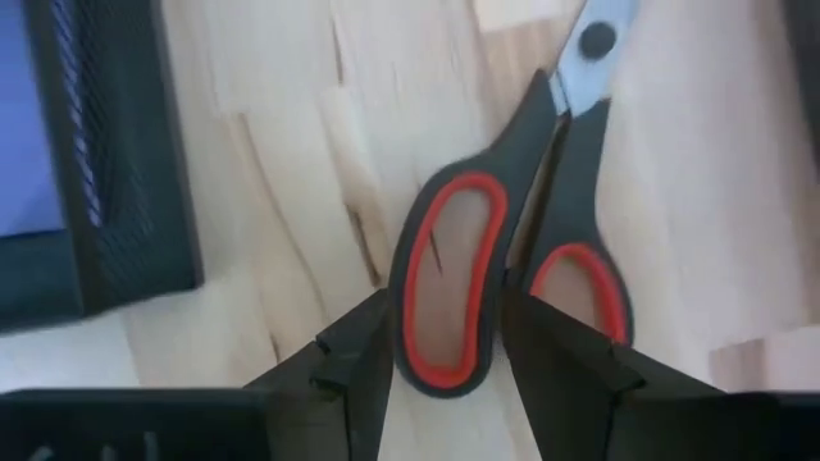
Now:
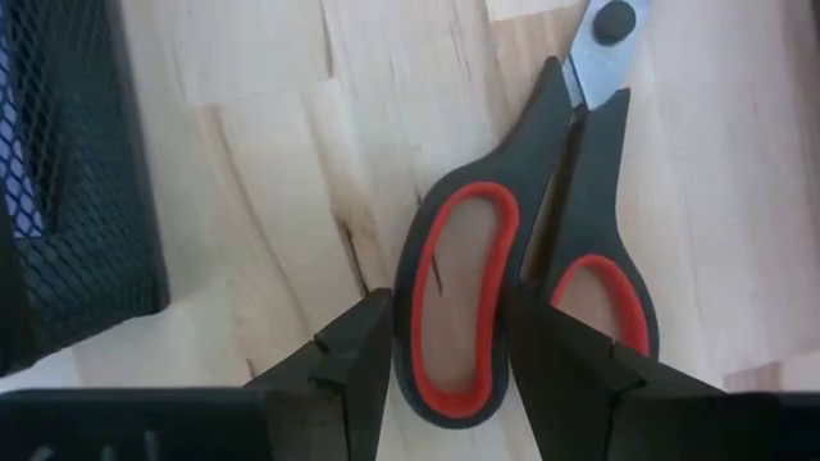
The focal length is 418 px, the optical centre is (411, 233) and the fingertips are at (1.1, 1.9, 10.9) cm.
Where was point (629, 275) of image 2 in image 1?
[606, 263]
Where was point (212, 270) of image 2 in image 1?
[240, 253]
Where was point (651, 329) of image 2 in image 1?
[628, 313]
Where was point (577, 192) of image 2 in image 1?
[559, 184]
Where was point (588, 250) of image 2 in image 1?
[569, 239]
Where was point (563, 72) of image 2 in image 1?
[550, 83]
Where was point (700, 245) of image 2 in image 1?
[675, 236]
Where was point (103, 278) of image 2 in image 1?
[151, 264]
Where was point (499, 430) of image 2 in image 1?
[494, 397]
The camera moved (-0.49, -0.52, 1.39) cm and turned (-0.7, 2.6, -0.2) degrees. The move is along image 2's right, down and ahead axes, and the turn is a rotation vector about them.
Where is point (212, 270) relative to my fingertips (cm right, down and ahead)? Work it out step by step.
Match in image 1: (240, 253)
Lens distortion: small
With the camera's turn undone = (240, 253) rotated by (0.7, -2.6, 0.2) degrees = (217, 248)
Disparity in y = 248 − 270 = -22 px
Pixels from centre = 248 − 233 = 15 px
Depth = (focal length × move down − pixels from centre × move ahead) / disparity = (418 × (-0.52) − 15 × 1.39) / (-22) = (-217.36 − 20.85) / (-22) = -238.21 / (-22) = 10.8 cm
Right of the camera = (x − centre x) × depth / focal length = (212 − 411) × 10.8 / 418 = -5.1 cm
Down from the camera = (y − centre y) × depth / focal length = (270 − 233) × 10.8 / 418 = 1.0 cm
Offset = (right, down, depth) − fingertips = (-5.1, 1.0, 10.8) − (1.1, 1.9, 10.9) = (-6.2, -0.9, -0.1) cm
Would the fingertips close on that exact spot? no
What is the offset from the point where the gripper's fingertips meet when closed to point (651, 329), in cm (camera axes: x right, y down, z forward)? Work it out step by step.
Match in image 1: (628, 313)
Lens distortion: small
With the camera's turn undone = (628, 313) rotated by (0.7, -2.6, 0.2) degrees = (604, 307)
Disparity in x = 604 − 651 = -47 px
Pixels from centre = 604 − 411 = 193 px
Depth = (focal length × move right − pixels from centre × move ahead) / disparity = (418 × (-0.49) − 193 × 1.39) / (-47) = (-204.82 − 268.27) / (-47) = -473.09 / (-47) = 10.1 cm
Right of the camera = (x − centre x) × depth / focal length = (651 − 411) × 10.1 / 418 = 5.8 cm
Down from the camera = (y − centre y) × depth / focal length = (329 − 233) × 10.1 / 418 = 2.3 cm
Offset = (right, down, depth) − fingertips = (5.8, 2.3, 10.1) − (1.1, 1.9, 10.9) = (4.7, 0.4, -0.8) cm
Would the fingertips close on that exact spot? maybe
